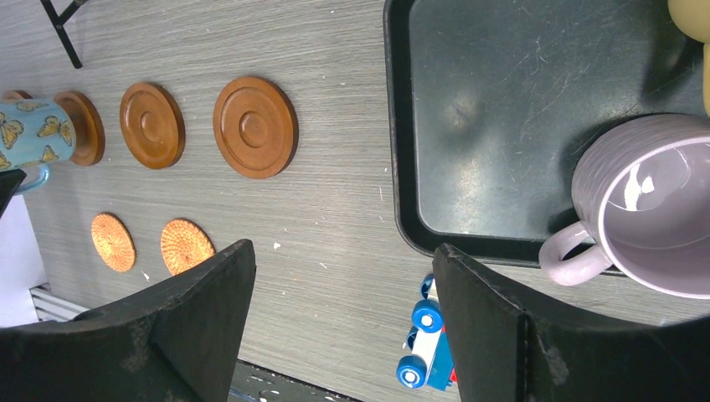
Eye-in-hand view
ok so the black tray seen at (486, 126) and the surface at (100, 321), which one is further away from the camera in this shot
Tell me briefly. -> The more distant is the black tray seen at (486, 126).
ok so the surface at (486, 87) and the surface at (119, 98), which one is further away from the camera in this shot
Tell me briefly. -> The more distant is the surface at (119, 98).
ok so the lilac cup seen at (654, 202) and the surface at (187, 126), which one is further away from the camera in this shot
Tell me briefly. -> The more distant is the surface at (187, 126).
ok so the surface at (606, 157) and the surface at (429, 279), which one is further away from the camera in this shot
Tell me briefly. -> The more distant is the surface at (429, 279).
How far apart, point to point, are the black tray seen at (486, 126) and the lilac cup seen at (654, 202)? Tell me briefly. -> ~5.2 inches
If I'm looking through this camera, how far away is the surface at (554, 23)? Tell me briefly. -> Estimated at 10.3 inches.
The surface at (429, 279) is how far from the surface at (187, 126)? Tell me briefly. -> Roughly 13.3 inches in a straight line.
